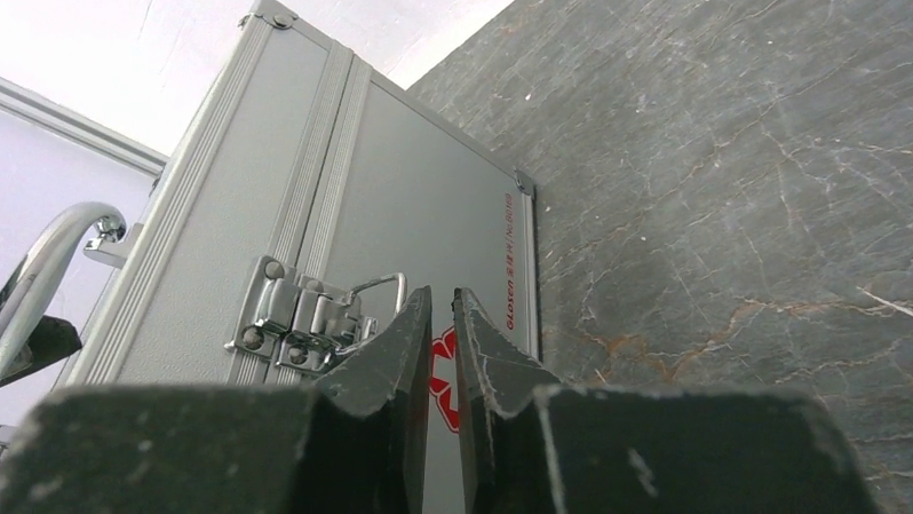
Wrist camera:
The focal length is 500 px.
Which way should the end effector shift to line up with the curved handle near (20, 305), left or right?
In this image, the curved handle near (20, 305) sits on the gripper's left.
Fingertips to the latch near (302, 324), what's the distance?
From the end effector fingertips to the latch near (302, 324) it is 41 mm.
